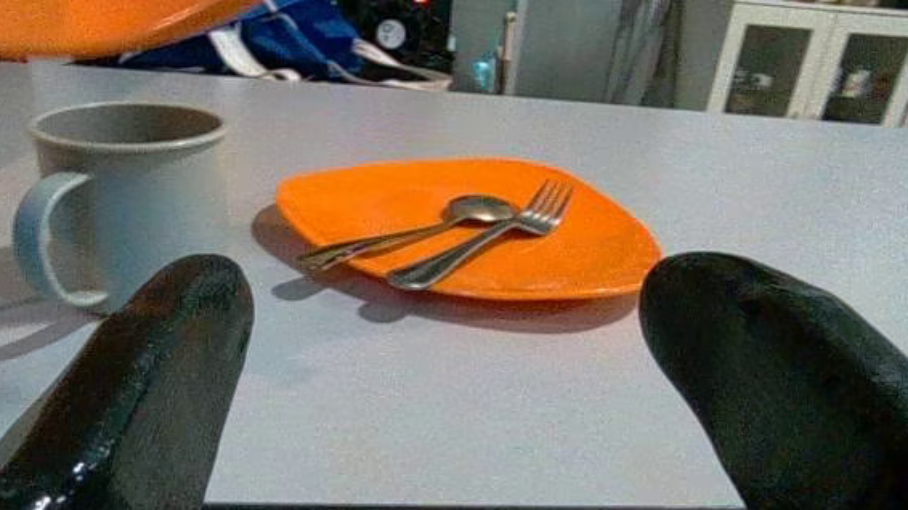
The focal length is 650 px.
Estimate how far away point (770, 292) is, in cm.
8.0
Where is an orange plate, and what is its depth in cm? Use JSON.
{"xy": [602, 252], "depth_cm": 37.2}
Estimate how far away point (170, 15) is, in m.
0.17
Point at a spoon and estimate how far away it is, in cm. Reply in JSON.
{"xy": [466, 207], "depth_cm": 40.3}
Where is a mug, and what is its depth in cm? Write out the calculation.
Location: (127, 199)
Endpoints: (18, 207), (227, 207)
Apparent size = 227 - 18 = 209 px
Physical size ≈ 8.7 cm
Distance = focal length * physical size / apparent size = 650 * 8.7 / 209 = 27.1 cm
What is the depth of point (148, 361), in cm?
6.6
